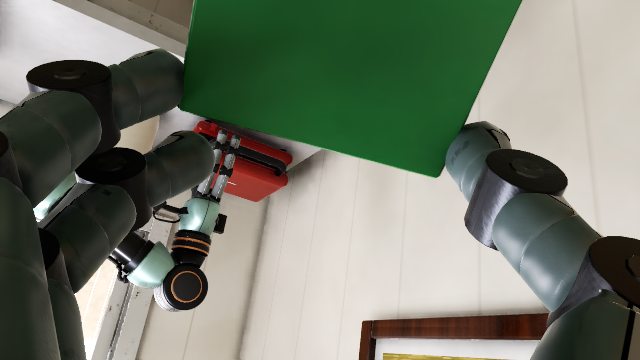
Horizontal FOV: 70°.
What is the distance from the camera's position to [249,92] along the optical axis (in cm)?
11.6

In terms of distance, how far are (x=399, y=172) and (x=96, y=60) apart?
762 mm

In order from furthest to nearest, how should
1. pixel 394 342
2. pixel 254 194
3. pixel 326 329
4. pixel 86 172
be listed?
1. pixel 254 194
2. pixel 326 329
3. pixel 394 342
4. pixel 86 172

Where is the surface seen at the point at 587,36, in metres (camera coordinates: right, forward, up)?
(0.422, 0.722, 0.227)

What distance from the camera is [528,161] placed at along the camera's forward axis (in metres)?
0.107

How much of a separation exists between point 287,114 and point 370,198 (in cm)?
100.5

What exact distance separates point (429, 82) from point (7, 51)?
128.8 cm

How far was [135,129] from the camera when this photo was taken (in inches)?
45.50

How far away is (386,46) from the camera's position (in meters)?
0.112

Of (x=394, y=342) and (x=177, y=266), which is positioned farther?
(x=394, y=342)

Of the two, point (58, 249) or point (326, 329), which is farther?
point (326, 329)

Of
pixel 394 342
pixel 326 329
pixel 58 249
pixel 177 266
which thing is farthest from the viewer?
pixel 326 329

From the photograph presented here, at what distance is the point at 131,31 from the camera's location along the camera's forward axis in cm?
98.2

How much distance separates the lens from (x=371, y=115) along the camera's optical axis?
0.394 ft

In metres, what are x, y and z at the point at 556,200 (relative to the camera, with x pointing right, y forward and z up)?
(0.050, 0.096, -0.004)

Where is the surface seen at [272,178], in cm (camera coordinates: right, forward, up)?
(-13.7, 131.8, 0.4)

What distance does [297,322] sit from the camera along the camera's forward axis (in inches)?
48.44

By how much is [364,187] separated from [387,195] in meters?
0.108

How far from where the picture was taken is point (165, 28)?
1.071 meters

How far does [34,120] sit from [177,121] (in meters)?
1.293

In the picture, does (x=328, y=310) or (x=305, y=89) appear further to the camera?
(x=328, y=310)

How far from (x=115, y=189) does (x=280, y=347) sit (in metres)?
1.254

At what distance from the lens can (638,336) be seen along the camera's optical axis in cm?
6.5
